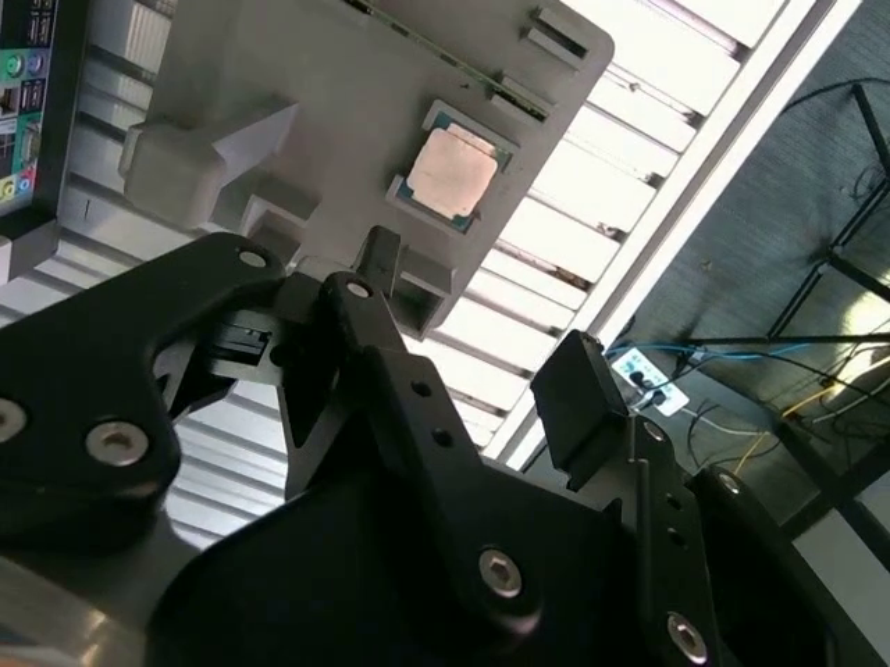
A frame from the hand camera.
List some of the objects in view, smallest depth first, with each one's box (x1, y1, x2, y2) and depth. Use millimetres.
- black metal frame: [0, 233, 883, 667]; 72 mm
- black metal frame: [683, 370, 890, 571]; 1172 mm
- white power strip: [612, 347, 690, 417]; 1340 mm

